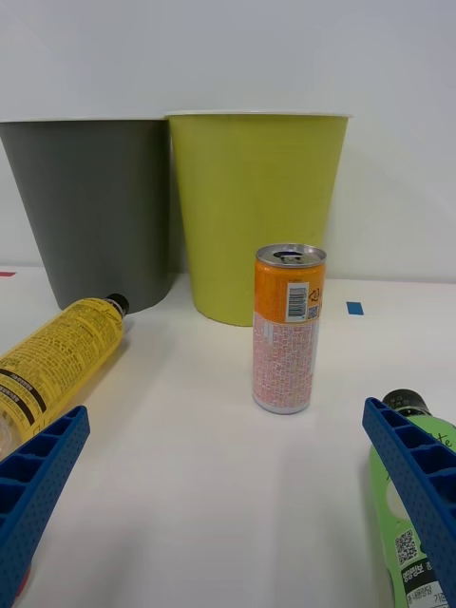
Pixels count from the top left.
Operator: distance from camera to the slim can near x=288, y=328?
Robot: 0.272 meters
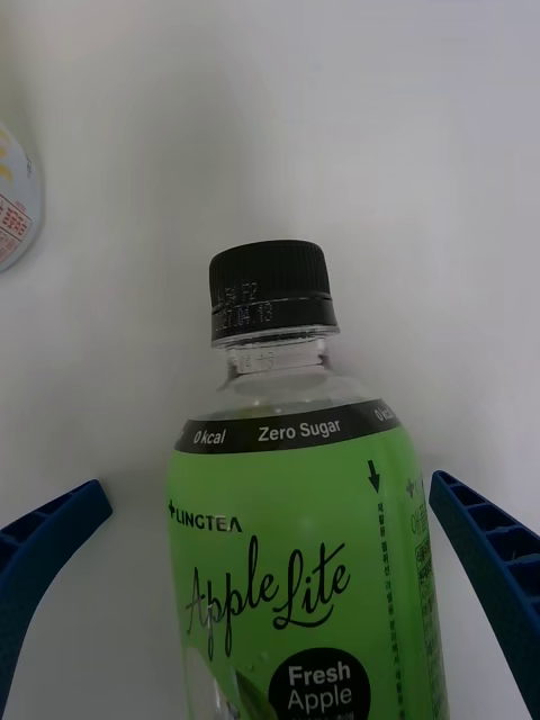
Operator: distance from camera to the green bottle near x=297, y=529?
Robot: 0.082 meters
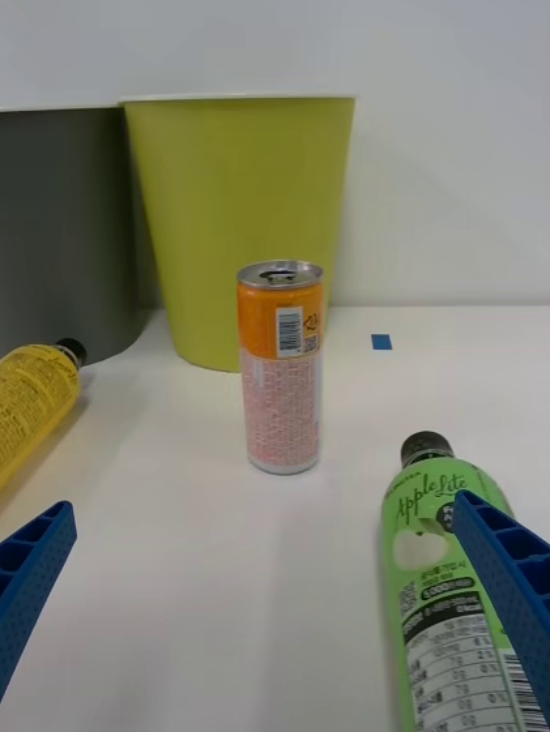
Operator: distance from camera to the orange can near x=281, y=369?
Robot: 0.304 meters
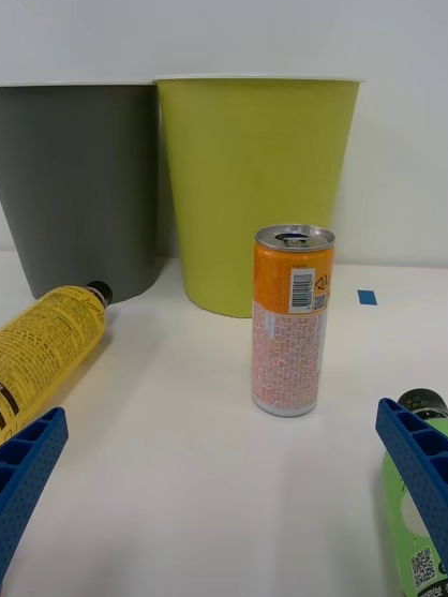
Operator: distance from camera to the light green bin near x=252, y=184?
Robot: 0.376 meters
